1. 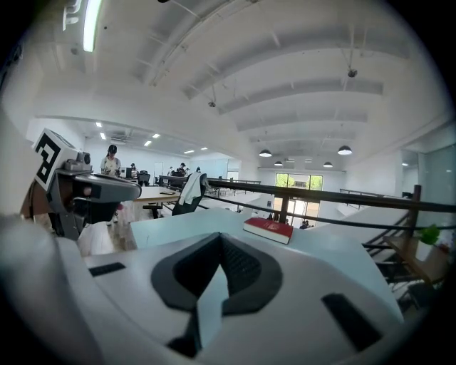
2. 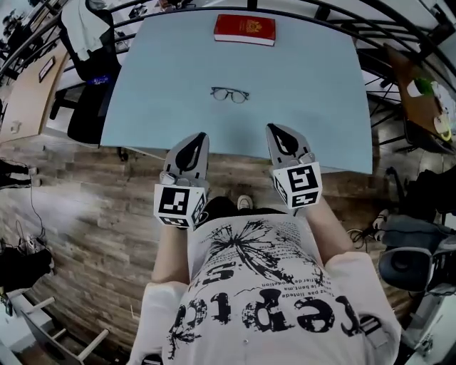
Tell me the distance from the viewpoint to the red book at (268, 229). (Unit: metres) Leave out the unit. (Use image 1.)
0.55
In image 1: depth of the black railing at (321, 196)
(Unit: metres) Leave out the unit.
0.70
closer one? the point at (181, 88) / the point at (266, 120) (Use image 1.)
point at (181, 88)
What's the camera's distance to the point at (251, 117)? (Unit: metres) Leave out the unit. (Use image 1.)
4.14
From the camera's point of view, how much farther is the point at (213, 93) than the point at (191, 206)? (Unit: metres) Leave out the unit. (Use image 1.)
1.36
